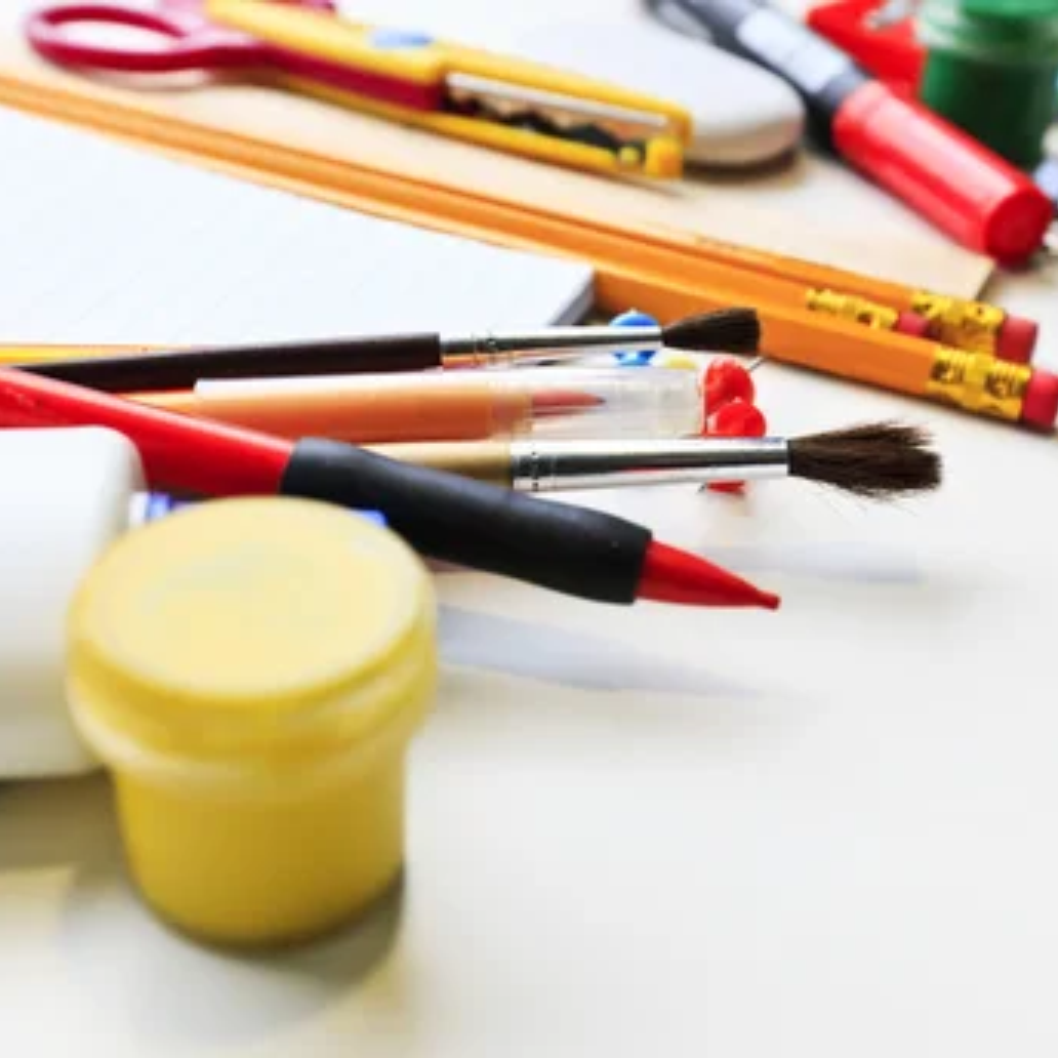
Need the camera-distance difference: the metal brush ferrule at x=644, y=462 minus the yellow paint jar at x=256, y=708. Roughly is fine.
About 0.06 metres
distance camera the orange pencil at x=570, y=238
Roughly is fine.
About 0.33 metres
The black bristle paintbrush at x=699, y=459 or the spot at pixel x=99, y=250: which one is nearer the camera?
The black bristle paintbrush at x=699, y=459
